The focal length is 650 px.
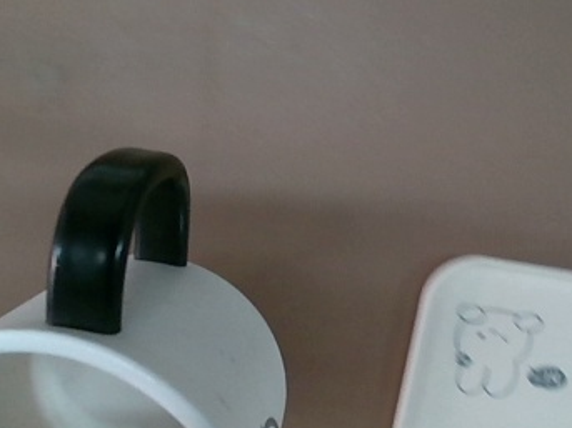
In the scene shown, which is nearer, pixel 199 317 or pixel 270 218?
pixel 199 317

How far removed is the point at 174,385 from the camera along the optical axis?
0.13 meters

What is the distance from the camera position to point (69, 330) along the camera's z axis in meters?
0.14

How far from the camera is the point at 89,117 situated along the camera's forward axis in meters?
0.40

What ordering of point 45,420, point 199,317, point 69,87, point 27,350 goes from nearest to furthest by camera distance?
point 27,350, point 199,317, point 45,420, point 69,87

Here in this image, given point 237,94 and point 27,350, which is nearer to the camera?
point 27,350

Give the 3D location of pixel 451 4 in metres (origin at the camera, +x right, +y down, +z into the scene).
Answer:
(0.102, -0.129, 0.402)

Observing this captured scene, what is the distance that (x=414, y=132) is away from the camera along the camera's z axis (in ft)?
1.35

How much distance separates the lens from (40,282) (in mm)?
413

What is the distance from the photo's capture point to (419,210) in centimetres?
42.0

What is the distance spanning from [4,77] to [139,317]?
0.30m

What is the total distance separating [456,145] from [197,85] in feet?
0.55

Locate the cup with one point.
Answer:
(79, 408)

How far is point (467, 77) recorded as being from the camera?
40.9cm

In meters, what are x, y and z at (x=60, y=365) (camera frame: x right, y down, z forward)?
(-0.069, 0.047, 0.197)

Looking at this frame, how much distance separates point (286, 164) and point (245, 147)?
0.089 ft

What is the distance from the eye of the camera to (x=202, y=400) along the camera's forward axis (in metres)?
0.13

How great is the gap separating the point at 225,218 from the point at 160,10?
13.2 cm
